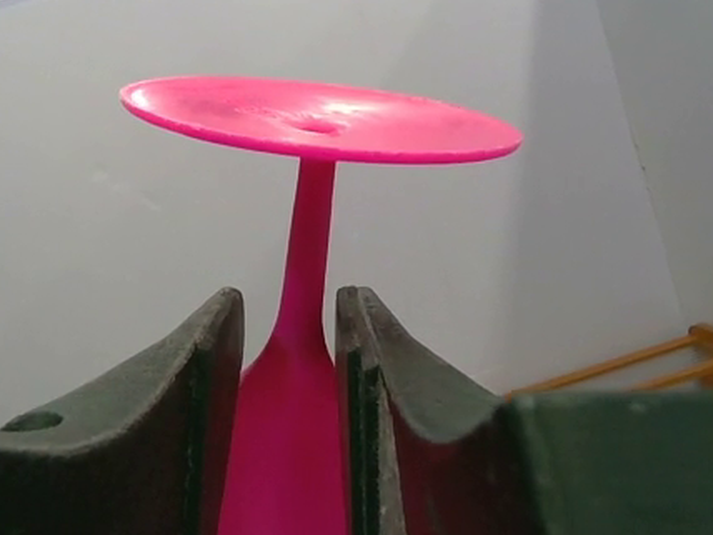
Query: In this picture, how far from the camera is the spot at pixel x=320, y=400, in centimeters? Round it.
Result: 14 centimeters.
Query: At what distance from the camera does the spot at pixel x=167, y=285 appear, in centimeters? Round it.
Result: 80 centimeters.
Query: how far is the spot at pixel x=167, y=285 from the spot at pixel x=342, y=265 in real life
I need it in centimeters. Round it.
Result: 22 centimeters.
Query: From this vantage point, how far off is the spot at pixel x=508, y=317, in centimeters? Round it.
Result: 87 centimeters.
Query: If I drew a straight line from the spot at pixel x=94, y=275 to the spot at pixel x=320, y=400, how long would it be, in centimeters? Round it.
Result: 71 centimeters.
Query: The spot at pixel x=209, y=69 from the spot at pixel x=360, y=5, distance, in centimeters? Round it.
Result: 20 centimeters.
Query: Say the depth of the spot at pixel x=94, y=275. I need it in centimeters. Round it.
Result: 78 centimeters.
